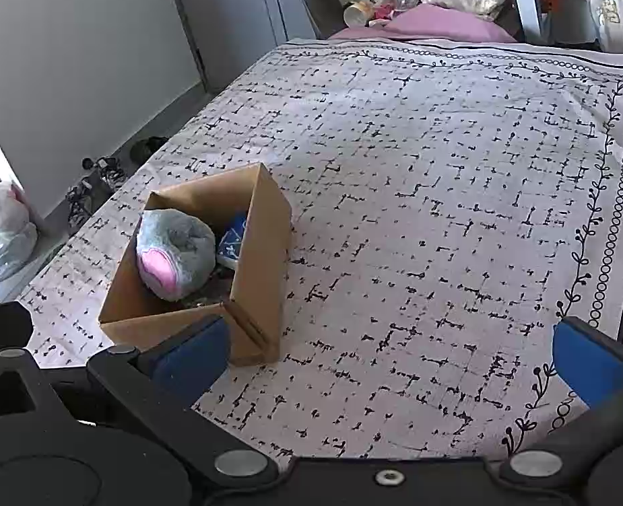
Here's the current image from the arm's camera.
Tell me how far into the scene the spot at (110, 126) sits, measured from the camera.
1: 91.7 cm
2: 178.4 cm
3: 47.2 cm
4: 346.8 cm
2
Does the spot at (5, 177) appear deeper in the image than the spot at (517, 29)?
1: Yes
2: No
1
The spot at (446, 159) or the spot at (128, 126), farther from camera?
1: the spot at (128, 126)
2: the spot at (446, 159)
1
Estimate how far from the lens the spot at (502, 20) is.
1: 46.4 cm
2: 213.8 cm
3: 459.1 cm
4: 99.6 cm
4
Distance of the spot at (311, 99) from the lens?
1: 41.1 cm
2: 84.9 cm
2
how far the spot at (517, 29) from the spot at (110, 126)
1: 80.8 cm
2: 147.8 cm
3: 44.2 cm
2
